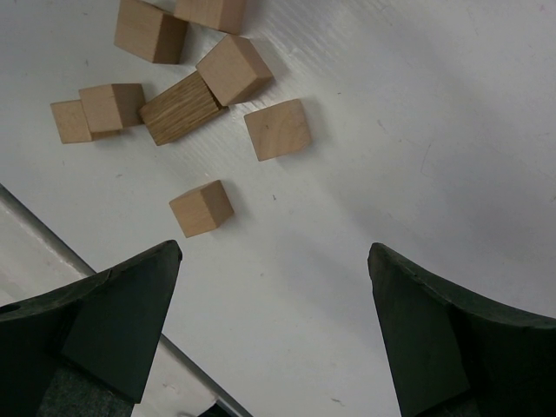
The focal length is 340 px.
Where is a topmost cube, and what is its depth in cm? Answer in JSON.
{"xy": [221, 15], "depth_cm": 19.2}
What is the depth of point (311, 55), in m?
0.213
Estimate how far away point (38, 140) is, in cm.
29.9
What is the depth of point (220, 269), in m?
0.292
